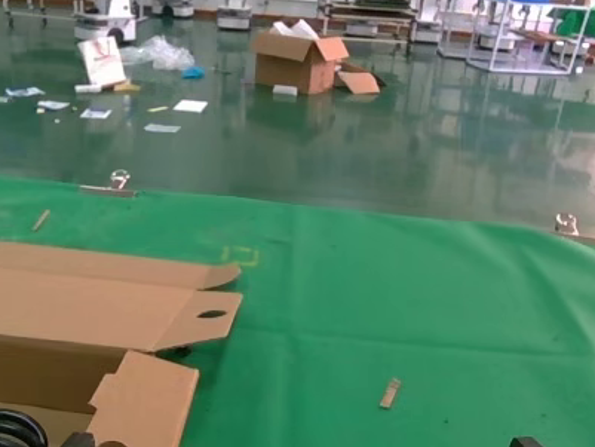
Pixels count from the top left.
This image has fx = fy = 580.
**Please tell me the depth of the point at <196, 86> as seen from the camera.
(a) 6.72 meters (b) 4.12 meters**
(b)

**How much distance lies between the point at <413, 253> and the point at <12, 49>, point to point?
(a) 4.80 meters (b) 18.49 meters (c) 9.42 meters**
(a)

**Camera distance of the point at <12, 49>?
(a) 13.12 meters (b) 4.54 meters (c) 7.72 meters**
(b)

